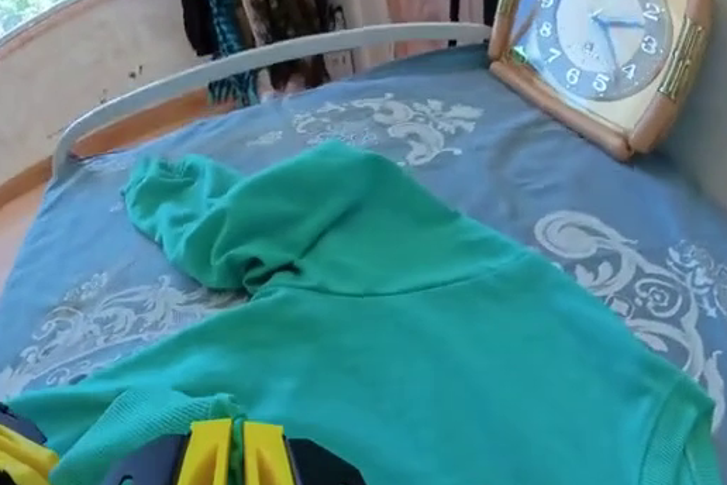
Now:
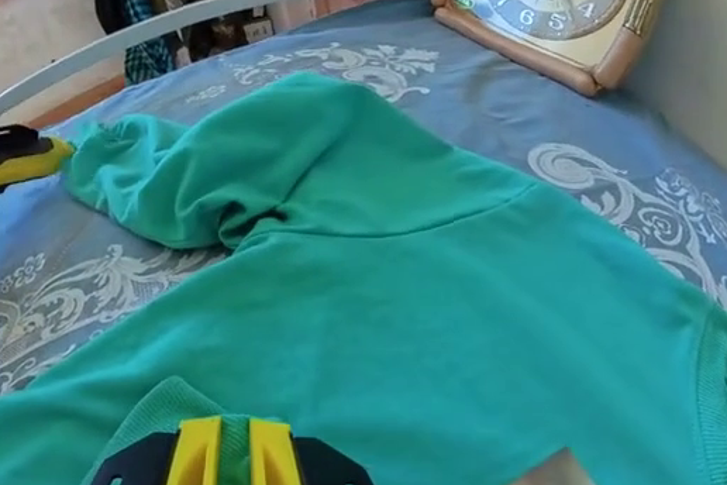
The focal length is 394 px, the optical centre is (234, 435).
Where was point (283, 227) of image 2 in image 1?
[292, 282]
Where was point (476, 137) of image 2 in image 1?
[491, 203]
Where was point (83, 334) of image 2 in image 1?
[129, 347]
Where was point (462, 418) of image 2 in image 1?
[398, 452]
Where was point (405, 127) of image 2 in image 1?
[418, 195]
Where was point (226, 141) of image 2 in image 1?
[256, 205]
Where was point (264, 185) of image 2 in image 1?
[286, 242]
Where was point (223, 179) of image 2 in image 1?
[252, 236]
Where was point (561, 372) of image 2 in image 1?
[499, 426]
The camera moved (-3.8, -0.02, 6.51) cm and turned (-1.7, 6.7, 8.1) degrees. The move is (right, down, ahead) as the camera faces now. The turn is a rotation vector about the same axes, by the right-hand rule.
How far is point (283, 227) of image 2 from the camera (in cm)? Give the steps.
In image 1: (292, 282)
Lens distortion: too large to triangulate
Estimated depth ~ 22.7 cm
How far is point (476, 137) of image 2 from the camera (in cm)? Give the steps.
In image 1: (491, 203)
Lens distortion: too large to triangulate
Estimated depth ~ 26.0 cm
